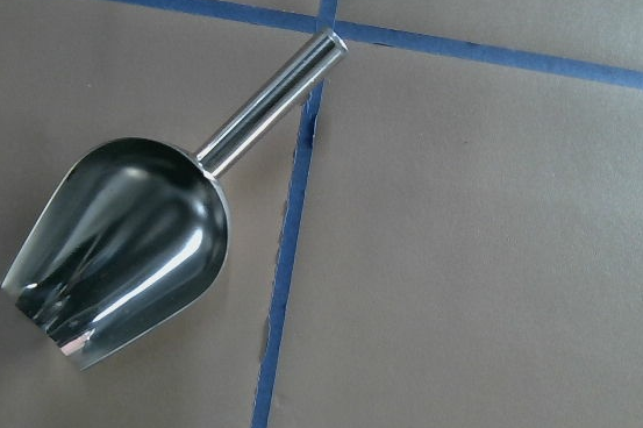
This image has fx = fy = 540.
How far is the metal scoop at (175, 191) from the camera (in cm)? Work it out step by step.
Physical size ≈ 23.6 cm
Edges: (40, 327), (334, 33)
Size in pixels = √((334 − 40)² + (327 − 33)²) = 416 px
Depth = focal length × physical size ÷ size in pixels = 540 × 23.6 ÷ 416 = 30.6 cm
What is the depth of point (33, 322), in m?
0.33
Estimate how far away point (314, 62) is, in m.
0.27
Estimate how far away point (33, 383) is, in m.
0.34
